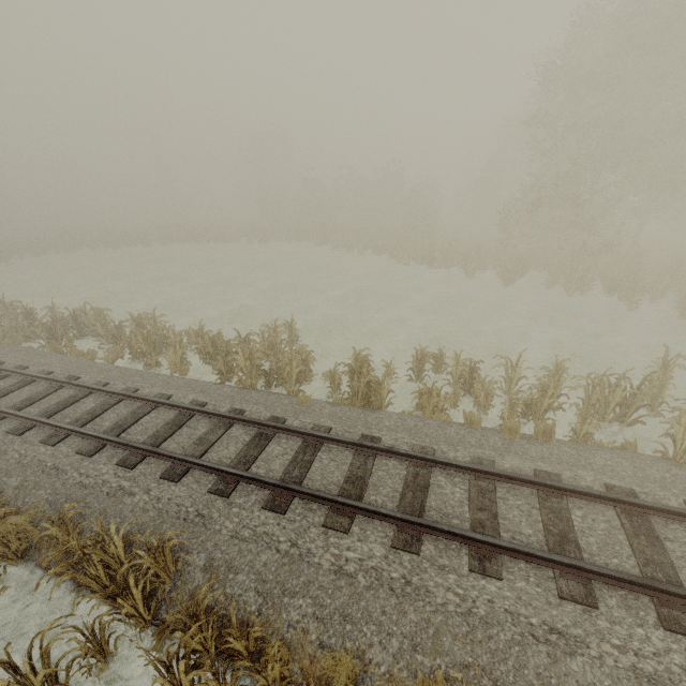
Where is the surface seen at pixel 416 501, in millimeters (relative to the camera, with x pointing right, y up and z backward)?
(1371, -2953, -6406)

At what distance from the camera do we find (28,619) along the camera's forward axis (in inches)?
231

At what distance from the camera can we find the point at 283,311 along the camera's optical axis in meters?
19.3

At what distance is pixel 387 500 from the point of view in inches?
256

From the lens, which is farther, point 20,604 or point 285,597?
point 20,604

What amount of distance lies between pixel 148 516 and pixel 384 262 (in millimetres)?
24973

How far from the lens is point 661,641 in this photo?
175 inches

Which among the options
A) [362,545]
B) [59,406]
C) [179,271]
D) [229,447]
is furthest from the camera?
[179,271]

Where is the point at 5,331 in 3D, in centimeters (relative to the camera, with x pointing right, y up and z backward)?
(-1438, 48, -1463)

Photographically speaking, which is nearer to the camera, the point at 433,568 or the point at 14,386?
the point at 433,568

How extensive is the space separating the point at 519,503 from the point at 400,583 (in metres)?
2.72

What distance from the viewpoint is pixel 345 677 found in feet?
14.4

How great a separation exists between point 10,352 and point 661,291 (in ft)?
94.3

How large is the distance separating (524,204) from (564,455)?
20397 millimetres

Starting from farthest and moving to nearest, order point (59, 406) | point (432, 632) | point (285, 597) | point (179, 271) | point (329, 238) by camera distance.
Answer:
point (329, 238), point (179, 271), point (59, 406), point (285, 597), point (432, 632)

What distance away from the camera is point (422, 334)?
51.4ft

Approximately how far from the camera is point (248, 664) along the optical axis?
410 centimetres

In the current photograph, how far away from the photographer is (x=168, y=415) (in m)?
9.08

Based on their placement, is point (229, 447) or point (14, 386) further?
point (14, 386)

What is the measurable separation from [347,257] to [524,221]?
1402cm

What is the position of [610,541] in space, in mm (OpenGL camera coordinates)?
(4407, -3277, -5652)

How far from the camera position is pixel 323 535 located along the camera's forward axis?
591 centimetres

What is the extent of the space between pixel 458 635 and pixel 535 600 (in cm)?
124
